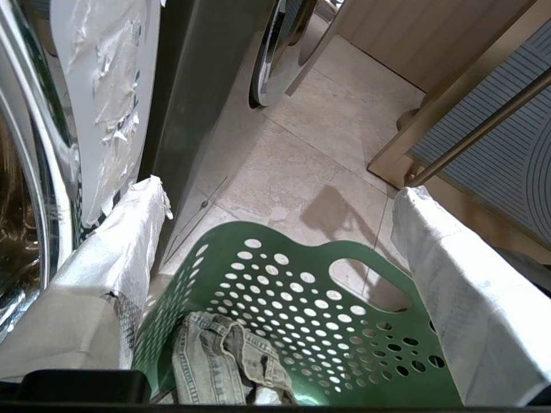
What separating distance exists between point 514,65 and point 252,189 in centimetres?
62.1

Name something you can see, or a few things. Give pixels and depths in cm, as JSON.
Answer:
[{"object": "basket", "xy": [317, 322], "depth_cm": 53.0}]

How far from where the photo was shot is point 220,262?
0.50m

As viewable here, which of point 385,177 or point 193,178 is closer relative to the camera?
point 193,178

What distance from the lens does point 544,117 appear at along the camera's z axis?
861 millimetres

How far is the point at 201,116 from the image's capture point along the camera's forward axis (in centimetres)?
37.5

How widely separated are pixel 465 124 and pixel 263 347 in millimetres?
715

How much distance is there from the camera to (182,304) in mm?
554

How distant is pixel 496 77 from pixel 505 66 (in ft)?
0.08

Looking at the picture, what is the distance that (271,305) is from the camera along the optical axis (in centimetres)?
53.9

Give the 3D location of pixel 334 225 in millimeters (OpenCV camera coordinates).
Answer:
(152, 49, 993)

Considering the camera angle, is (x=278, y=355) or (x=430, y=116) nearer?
(x=278, y=355)

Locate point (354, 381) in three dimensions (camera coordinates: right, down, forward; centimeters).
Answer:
(12.3, 27.5, 59.6)

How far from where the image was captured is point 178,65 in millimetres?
282

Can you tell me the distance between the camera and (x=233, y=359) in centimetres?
55.0

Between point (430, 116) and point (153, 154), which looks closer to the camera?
point (153, 154)

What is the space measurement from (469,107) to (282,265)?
26.68 inches

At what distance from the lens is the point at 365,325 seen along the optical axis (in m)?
0.50
